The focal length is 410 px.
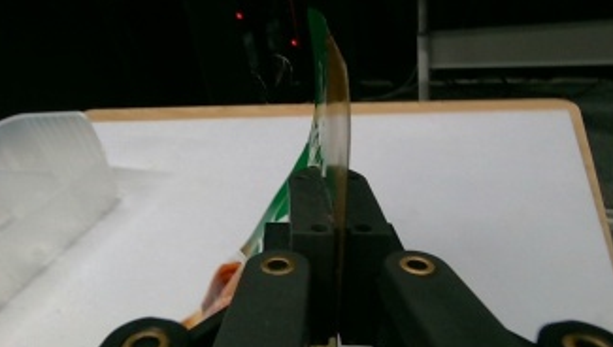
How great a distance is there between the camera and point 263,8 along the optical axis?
199.4 cm

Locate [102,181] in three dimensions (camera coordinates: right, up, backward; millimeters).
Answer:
(-203, -8, -399)

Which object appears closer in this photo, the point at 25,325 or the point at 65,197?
the point at 25,325

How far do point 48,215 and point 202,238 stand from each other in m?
0.14

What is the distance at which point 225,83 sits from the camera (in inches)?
68.45

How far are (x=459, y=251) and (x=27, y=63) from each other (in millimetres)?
1525

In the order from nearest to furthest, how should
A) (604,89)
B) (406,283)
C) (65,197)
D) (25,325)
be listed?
(406,283) → (25,325) → (65,197) → (604,89)

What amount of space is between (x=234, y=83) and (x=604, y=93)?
1.51 m

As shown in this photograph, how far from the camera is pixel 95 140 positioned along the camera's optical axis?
0.40 m

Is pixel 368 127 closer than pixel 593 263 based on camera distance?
No

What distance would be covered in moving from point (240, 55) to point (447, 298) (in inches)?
70.09

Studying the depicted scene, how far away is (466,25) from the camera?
158.2 centimetres

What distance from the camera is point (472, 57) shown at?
1.60 meters

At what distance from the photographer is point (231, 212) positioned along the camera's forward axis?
14.24 inches

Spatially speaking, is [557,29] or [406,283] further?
[557,29]

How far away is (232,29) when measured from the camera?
1676 millimetres

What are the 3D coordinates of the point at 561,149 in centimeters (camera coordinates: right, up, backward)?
(21.2, 2.0, -35.1)

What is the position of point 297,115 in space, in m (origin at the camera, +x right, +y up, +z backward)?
(-0.012, 0.071, -0.511)

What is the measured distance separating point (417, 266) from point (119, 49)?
5.648 ft

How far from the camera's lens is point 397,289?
6.7cm

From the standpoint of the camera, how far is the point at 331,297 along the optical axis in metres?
0.08

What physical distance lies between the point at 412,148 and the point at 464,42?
137.3 centimetres

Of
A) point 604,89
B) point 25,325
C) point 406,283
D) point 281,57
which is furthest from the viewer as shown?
point 281,57
